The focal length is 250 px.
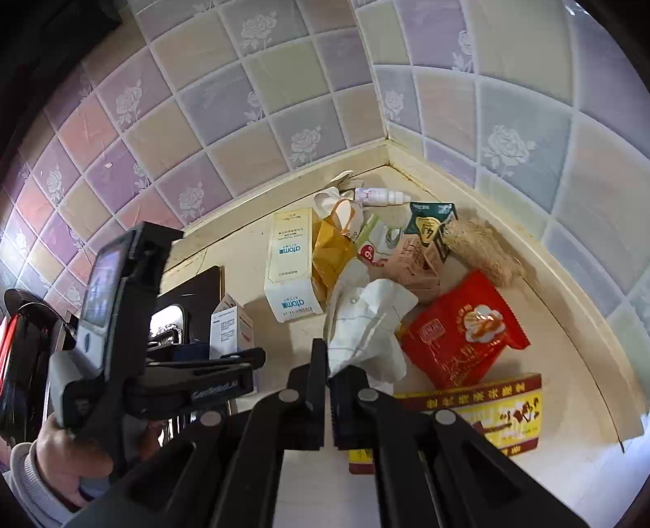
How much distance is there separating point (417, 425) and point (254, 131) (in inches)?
14.52

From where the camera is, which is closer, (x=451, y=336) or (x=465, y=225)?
(x=451, y=336)

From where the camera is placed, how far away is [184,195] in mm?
338

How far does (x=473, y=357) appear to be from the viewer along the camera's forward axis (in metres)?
0.158

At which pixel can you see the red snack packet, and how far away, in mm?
[459, 337], 174 mm

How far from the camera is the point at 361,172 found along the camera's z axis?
39.3 centimetres

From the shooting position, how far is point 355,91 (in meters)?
0.307

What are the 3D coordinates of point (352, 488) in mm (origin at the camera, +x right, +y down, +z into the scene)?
(21, 170, 133)

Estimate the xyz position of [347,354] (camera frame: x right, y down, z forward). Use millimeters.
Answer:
(10, 39, 103)

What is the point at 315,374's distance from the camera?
9.2 cm

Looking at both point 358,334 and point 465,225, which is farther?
point 465,225

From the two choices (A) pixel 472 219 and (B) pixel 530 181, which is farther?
(A) pixel 472 219

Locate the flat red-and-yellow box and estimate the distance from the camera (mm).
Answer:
[488, 408], 116 mm

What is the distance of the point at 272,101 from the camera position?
289 millimetres

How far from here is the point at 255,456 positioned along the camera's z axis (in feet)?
0.159

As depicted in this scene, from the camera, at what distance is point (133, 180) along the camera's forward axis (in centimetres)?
28.4

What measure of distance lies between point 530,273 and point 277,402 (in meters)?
0.246

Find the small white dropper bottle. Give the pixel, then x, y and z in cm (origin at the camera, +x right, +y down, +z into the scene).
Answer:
(380,196), at (7.1, -8.8, 31.0)

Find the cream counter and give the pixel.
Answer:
(569, 366)

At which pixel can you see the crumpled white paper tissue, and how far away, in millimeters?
(365, 325), 109 millimeters

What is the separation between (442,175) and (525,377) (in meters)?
0.245

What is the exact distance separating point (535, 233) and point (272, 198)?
0.356 metres
